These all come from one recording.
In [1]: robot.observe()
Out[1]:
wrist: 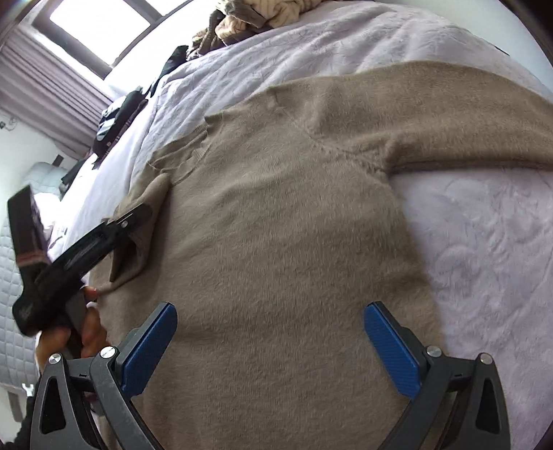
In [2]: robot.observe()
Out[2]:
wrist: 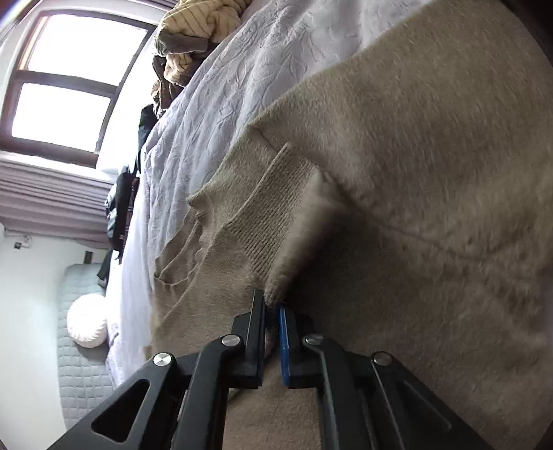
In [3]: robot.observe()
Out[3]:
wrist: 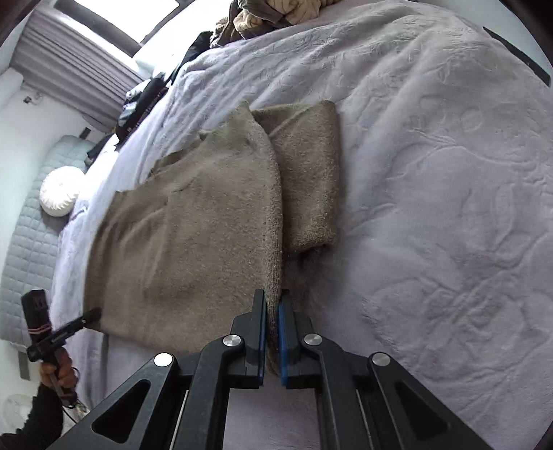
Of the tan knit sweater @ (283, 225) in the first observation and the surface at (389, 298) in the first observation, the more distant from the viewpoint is the tan knit sweater @ (283, 225) in the first observation.
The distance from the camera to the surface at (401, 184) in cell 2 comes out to 7.2 centimeters.
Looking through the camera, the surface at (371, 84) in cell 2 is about 8.2 centimeters away.
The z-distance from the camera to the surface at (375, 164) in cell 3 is 14.6 centimeters.
